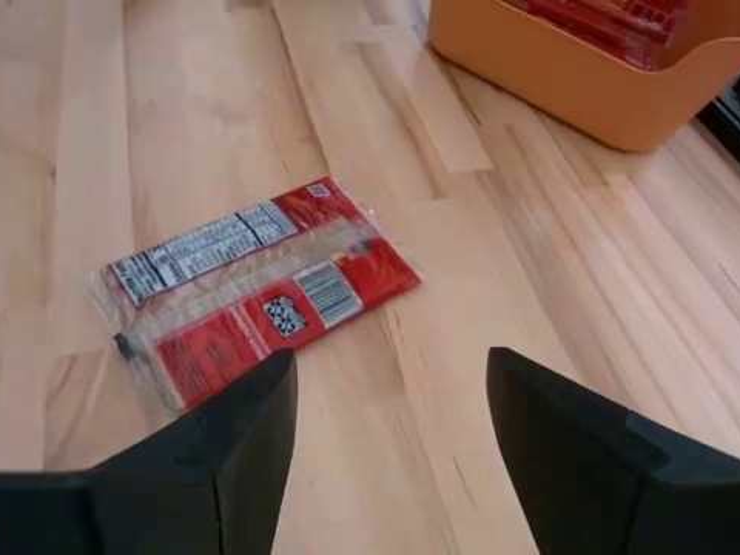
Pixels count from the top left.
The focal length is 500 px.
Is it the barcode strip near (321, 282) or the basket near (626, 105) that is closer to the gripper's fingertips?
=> the barcode strip
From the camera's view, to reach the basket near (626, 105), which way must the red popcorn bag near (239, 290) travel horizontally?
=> right
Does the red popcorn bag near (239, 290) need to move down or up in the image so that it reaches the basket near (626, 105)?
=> up
